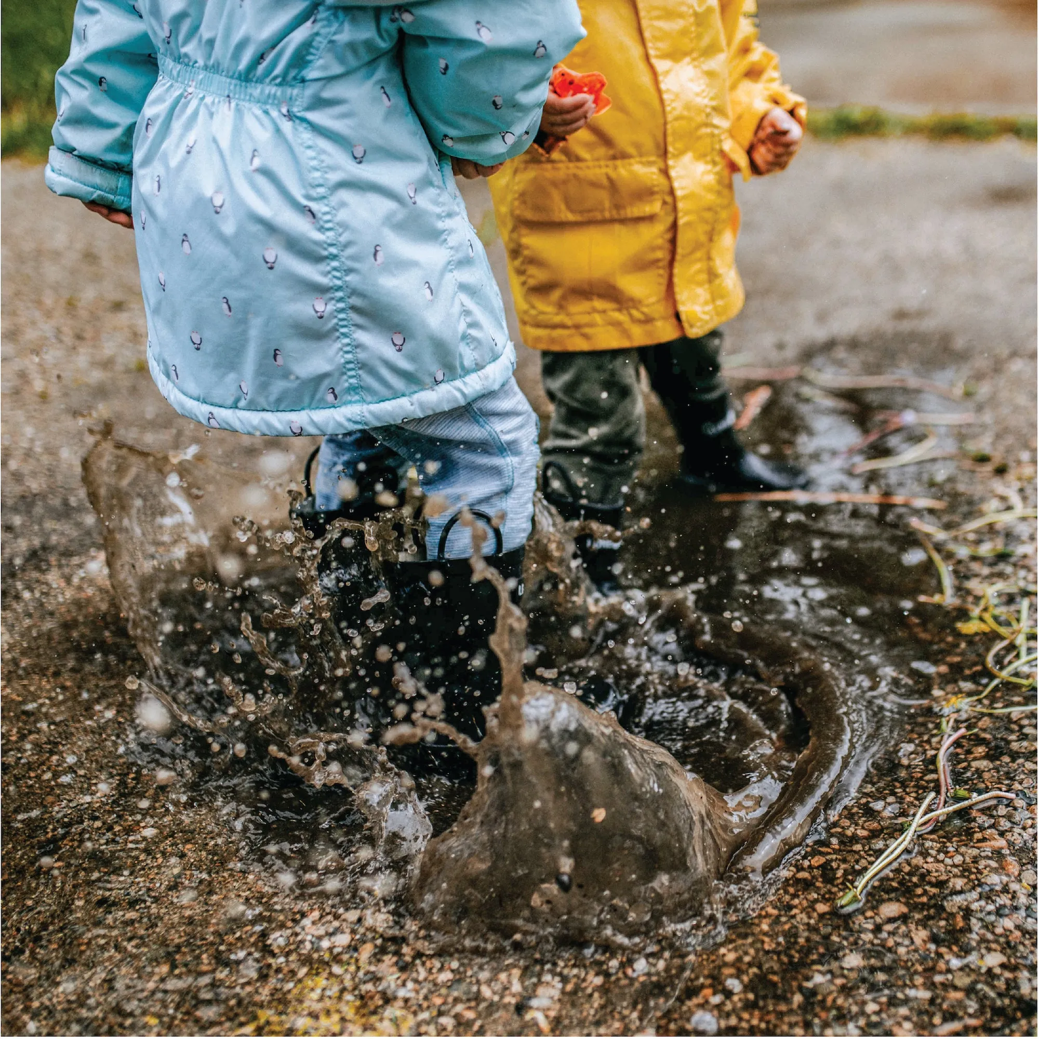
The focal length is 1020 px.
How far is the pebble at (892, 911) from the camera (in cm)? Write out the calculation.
Endpoints: (877, 912), (907, 907)
True size: about 4.2 cm
Apparent size = sqrt((907 - 877)^2 + (912 - 907)^2) = 30 px
Distance = focal length * true size / apparent size = 1020 * 4.2 / 30 = 142.8 cm
